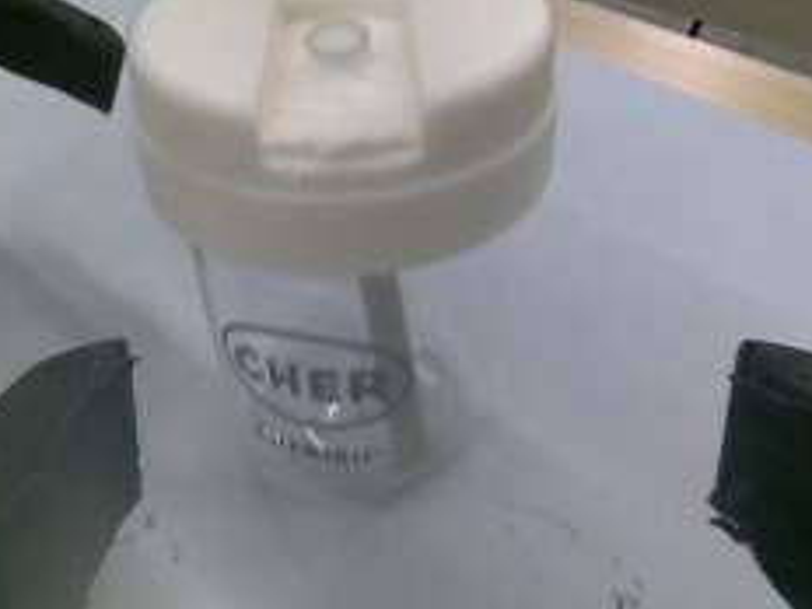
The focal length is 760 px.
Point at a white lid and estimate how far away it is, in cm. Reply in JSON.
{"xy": [348, 99], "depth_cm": 11.8}
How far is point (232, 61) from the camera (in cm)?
12.6
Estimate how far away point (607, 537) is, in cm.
18.8
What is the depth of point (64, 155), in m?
0.326
